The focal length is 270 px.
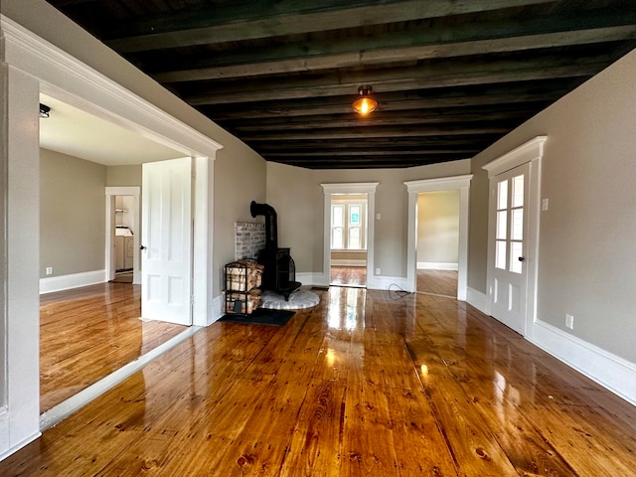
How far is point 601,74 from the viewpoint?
226 cm

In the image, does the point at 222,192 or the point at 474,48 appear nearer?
the point at 474,48

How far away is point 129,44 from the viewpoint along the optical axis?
2076 mm

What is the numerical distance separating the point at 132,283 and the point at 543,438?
22.3ft

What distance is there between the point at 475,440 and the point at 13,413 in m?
2.56

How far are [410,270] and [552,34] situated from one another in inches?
165

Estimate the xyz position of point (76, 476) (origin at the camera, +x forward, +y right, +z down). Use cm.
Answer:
(133, -117, 116)

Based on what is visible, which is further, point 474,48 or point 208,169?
point 208,169

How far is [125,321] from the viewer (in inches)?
140

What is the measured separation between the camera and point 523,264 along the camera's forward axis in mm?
3289

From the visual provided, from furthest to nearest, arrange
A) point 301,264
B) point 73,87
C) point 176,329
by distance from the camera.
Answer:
point 301,264
point 176,329
point 73,87

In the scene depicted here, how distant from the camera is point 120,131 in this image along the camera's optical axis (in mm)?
3799

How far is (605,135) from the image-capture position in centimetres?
224

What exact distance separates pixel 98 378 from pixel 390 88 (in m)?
3.57

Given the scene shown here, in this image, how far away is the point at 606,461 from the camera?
1.46m

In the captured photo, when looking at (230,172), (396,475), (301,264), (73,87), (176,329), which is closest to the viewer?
(396,475)

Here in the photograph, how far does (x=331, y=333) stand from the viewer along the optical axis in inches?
129

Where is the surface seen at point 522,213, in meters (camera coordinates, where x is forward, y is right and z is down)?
(3.36, 2.51, -0.31)

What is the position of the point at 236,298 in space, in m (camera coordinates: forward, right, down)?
(3.75, -1.12, 0.82)

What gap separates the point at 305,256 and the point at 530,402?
4.46 m

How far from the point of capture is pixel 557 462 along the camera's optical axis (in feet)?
4.75

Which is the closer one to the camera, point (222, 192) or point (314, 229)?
point (222, 192)

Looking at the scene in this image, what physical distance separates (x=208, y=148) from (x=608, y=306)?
13.6 feet
